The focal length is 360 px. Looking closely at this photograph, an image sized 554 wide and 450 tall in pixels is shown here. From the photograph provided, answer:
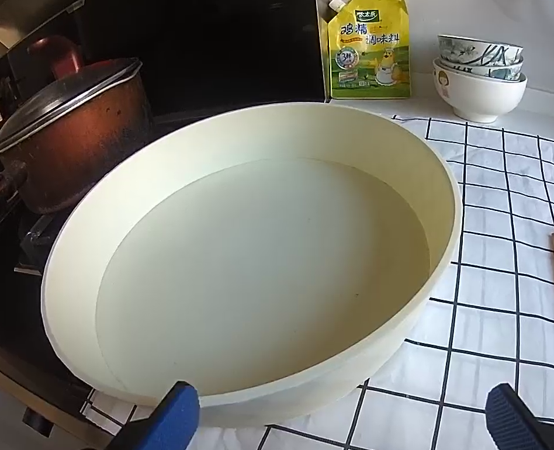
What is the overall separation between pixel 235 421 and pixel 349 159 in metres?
0.244

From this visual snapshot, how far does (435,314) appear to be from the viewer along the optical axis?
0.711 feet

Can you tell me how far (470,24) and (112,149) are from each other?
50.8cm

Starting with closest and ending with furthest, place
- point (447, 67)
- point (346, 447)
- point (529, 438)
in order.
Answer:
point (529, 438) → point (346, 447) → point (447, 67)

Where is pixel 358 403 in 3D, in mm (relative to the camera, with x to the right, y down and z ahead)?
(44, 101, 181)

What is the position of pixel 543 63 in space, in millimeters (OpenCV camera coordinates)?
(396, -282, 410)

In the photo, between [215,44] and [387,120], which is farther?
[215,44]

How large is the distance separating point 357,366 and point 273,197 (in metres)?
0.193

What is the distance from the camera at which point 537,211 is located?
0.901ft

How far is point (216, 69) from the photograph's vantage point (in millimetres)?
535

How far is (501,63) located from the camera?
0.347 m

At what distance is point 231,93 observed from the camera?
1.822 ft

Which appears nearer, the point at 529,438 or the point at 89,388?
the point at 529,438

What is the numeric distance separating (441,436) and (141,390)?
0.179 meters

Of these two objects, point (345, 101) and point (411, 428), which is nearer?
point (411, 428)

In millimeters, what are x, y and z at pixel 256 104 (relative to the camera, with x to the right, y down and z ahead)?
(-38, -195, 557)

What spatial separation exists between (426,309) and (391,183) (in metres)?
0.114

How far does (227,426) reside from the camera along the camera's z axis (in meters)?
0.158

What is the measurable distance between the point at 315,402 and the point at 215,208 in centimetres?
20.0

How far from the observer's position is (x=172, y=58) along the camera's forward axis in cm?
54.1

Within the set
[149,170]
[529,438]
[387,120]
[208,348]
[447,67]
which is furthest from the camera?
[447,67]

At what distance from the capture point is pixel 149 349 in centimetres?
21.6

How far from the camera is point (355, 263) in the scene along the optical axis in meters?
0.237
